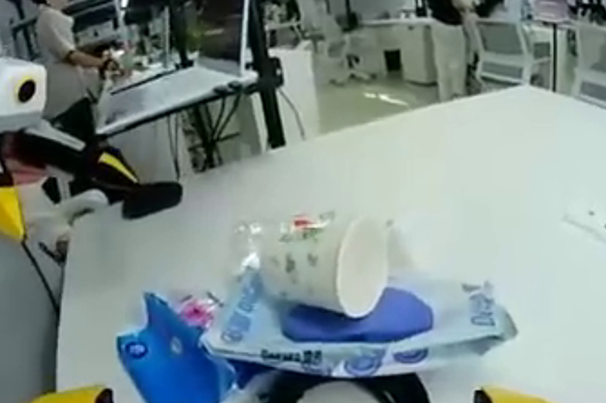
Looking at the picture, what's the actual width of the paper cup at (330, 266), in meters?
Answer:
about 0.061 meters
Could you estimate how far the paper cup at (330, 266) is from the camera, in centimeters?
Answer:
about 25.2 centimeters
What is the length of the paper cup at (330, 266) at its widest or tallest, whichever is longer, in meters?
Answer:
about 0.098 meters
